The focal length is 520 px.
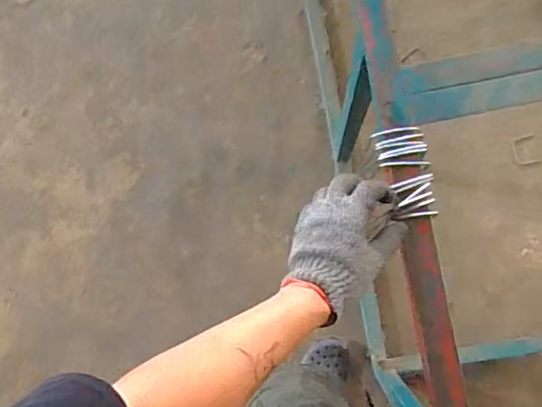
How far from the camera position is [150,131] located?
1422mm

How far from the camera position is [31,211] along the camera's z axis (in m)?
1.443

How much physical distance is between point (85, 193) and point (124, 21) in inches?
19.28

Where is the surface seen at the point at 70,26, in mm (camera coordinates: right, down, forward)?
(-560, -495, 1451)

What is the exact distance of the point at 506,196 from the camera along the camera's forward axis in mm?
1263

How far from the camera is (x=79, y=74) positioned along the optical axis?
4.775ft

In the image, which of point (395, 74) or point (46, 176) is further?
point (46, 176)

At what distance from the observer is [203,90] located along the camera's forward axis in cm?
139.2

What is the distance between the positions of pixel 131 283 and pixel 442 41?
1.057 metres

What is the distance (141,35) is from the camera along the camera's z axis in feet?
4.699

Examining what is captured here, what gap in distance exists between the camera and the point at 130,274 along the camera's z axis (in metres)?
1.412

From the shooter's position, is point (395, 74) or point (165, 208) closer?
point (395, 74)

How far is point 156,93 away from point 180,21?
0.205m

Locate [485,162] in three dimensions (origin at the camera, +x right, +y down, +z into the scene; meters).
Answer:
(0.517, -0.099, 1.255)

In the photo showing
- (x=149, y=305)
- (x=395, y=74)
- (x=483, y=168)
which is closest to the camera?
(x=395, y=74)

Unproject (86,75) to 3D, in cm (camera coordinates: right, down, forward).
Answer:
(-51.8, -35.8, 145.6)

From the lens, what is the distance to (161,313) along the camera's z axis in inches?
54.76

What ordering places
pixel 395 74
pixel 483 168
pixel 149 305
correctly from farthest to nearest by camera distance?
pixel 149 305 > pixel 483 168 > pixel 395 74

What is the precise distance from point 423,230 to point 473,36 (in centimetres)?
97.7

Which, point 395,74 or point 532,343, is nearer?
point 395,74

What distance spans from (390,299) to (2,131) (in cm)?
127.9

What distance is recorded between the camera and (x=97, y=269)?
4.660 feet

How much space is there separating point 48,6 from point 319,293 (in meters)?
1.330
